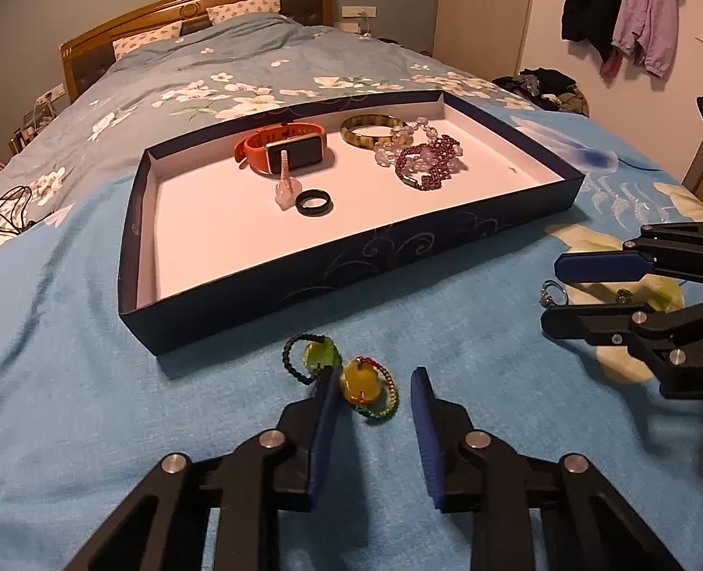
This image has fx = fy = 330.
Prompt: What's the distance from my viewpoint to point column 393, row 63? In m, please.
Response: 0.872m

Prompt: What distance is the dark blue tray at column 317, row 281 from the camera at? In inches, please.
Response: 5.9in

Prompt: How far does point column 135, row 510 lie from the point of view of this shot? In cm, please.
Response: 4.8cm

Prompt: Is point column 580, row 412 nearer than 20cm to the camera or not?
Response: yes

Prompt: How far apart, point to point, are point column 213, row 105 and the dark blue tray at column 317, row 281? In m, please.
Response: 0.502m

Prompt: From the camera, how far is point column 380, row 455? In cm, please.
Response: 10.9cm

